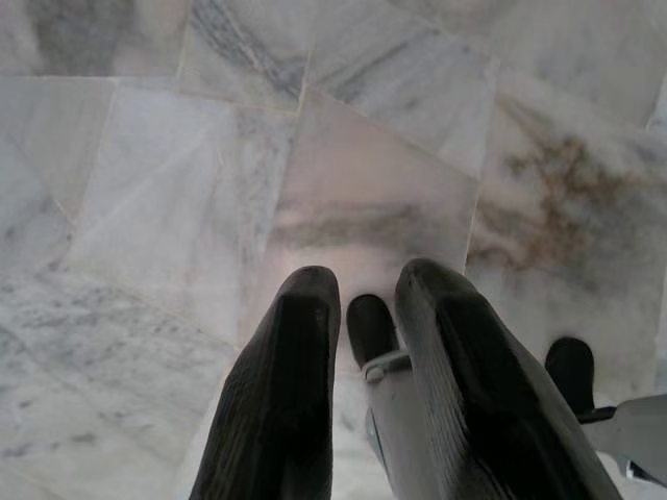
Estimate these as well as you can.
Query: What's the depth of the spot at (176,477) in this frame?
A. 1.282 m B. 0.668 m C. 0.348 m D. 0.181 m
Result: B.
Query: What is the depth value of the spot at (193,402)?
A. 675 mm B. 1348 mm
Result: A.
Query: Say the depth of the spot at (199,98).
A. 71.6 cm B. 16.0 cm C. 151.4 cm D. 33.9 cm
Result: A.
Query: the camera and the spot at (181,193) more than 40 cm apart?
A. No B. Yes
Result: B.
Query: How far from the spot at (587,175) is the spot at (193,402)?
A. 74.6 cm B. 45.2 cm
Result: A.
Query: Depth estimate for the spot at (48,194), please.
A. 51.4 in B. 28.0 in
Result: B.
